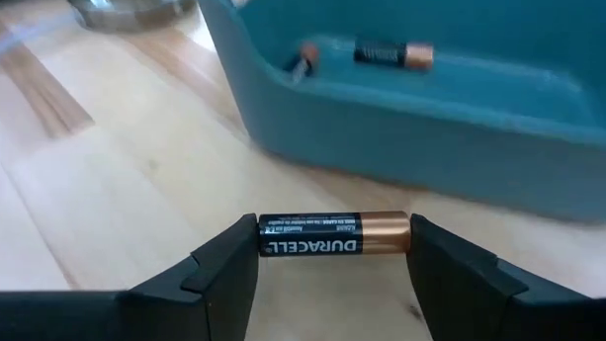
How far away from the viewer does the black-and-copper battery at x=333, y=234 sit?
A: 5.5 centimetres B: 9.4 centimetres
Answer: B: 9.4 centimetres
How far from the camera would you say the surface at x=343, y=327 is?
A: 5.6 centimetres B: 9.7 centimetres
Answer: B: 9.7 centimetres
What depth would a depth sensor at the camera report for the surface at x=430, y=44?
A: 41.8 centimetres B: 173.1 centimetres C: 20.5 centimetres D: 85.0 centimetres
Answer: C: 20.5 centimetres
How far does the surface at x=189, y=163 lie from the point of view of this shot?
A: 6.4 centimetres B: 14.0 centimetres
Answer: B: 14.0 centimetres
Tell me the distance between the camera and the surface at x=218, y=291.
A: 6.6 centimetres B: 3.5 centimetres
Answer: A: 6.6 centimetres
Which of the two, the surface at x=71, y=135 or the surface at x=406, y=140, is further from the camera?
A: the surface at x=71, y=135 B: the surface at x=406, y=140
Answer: A: the surface at x=71, y=135
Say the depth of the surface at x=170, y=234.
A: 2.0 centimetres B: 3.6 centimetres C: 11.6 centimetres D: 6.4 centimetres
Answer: C: 11.6 centimetres
